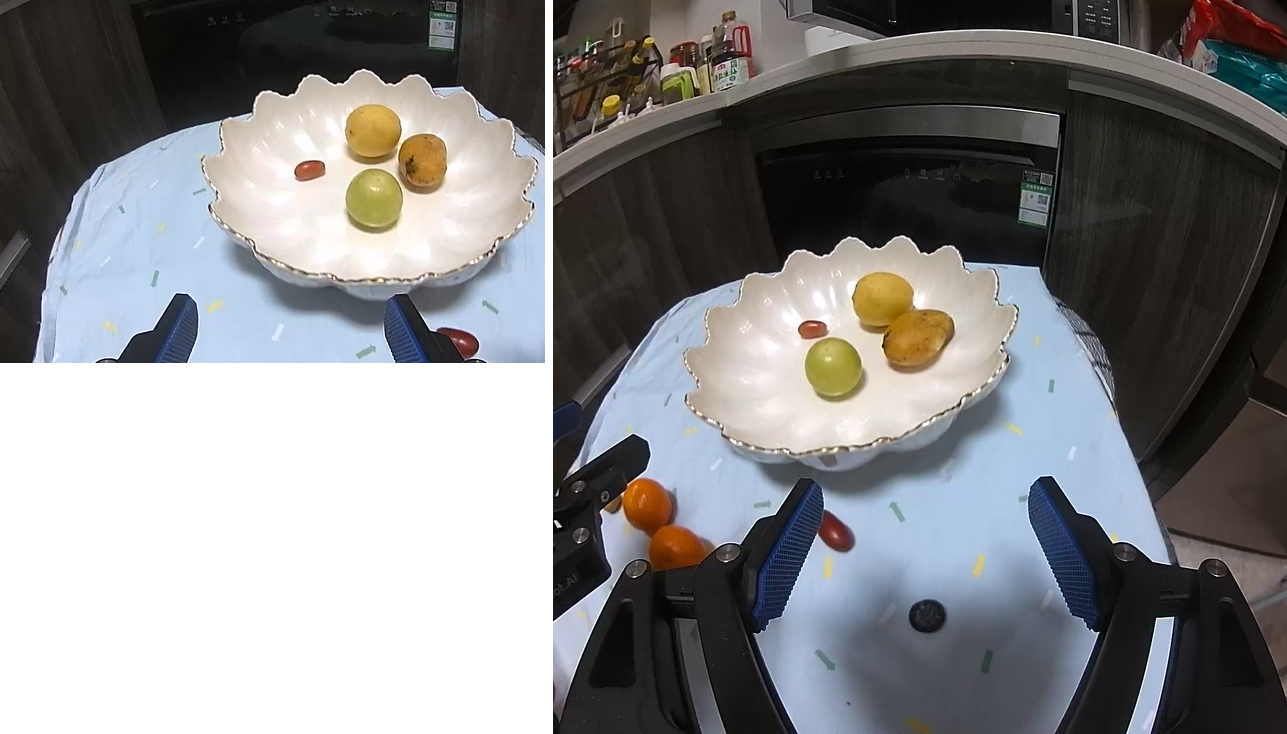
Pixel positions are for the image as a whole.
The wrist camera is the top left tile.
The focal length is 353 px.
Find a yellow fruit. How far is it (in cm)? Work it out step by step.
Location: (374, 130)
Edge pixels: (345, 132), (401, 132)
Size in the image = 401 - 345 = 56 px
True size ≈ 5.6 cm
Distance from the camera = focal length * true size / size in the image = 353 * 5.6 / 56 = 35.3 cm
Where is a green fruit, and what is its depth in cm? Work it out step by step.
Location: (374, 198)
Edge pixels: (374, 168), (374, 232)
Size in the image = 232 - 168 = 64 px
True size ≈ 5.1 cm
Distance from the camera = focal length * true size / size in the image = 353 * 5.1 / 64 = 28.1 cm
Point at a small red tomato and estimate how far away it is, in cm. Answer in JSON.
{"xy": [309, 170], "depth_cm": 34.0}
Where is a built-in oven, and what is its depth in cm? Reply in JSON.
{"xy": [295, 39], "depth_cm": 53.7}
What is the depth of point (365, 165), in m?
0.352
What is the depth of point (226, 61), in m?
0.595
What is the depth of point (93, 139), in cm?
57.7
